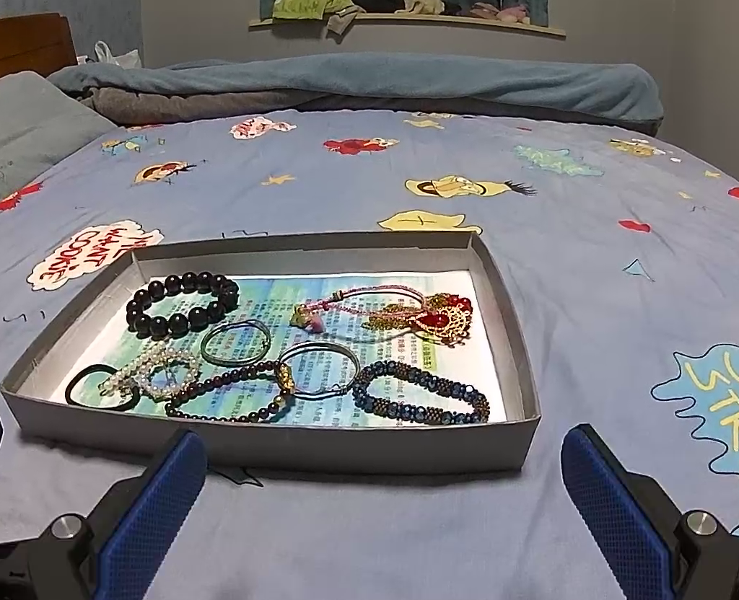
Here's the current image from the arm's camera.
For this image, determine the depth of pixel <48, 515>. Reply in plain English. The camera is 16.1 cm from pixel <48, 515>.
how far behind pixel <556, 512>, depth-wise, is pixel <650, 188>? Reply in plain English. Just about 38.2 cm.
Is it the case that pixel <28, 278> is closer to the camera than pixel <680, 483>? no
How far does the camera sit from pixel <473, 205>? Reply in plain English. I'd estimate 47.9 cm.
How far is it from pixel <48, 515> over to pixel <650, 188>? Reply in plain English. It comes to 74.3 cm.
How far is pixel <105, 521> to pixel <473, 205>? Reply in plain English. I'd say 46.9 cm.
